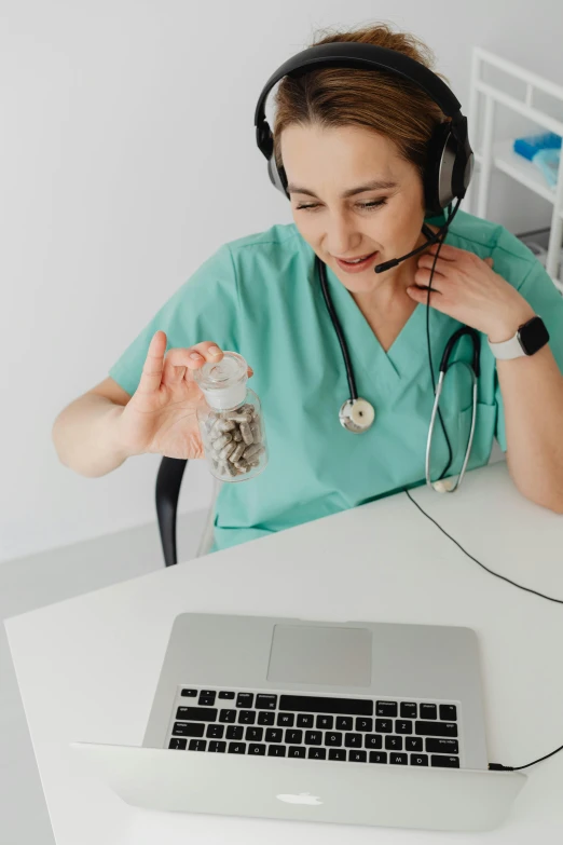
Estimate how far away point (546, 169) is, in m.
1.802
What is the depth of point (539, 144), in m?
1.867
